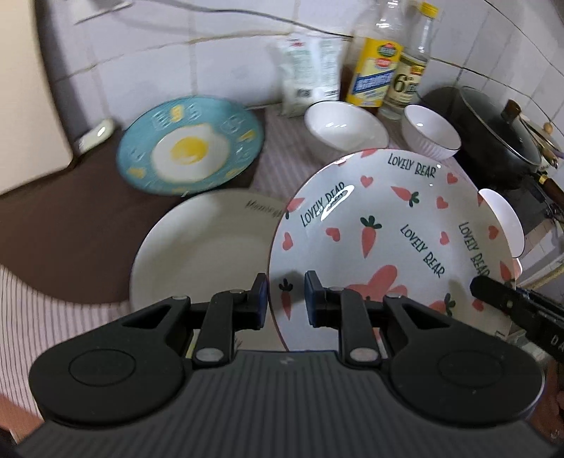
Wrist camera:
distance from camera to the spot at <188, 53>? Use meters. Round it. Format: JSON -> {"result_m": 0.31}
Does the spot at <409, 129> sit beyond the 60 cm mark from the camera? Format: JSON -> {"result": false}
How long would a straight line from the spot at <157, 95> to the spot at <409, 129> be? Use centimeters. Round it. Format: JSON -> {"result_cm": 41}
